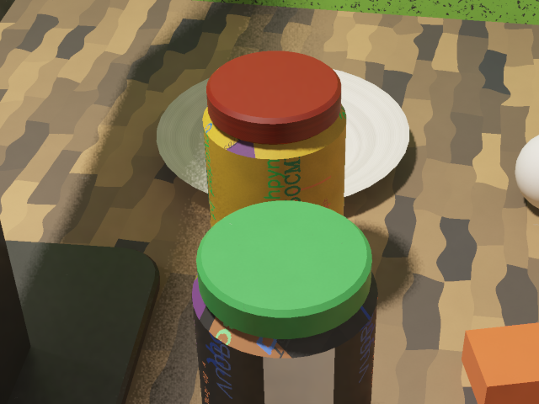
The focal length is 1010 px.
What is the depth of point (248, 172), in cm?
47.9
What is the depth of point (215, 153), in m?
0.488
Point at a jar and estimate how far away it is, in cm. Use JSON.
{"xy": [285, 307], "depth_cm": 36.2}
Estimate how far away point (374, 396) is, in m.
0.497
